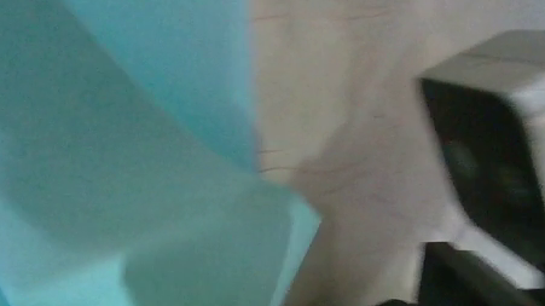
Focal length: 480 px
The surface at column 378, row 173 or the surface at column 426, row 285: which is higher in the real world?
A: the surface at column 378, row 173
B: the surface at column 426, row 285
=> B
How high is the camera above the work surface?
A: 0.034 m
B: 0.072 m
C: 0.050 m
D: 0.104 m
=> B
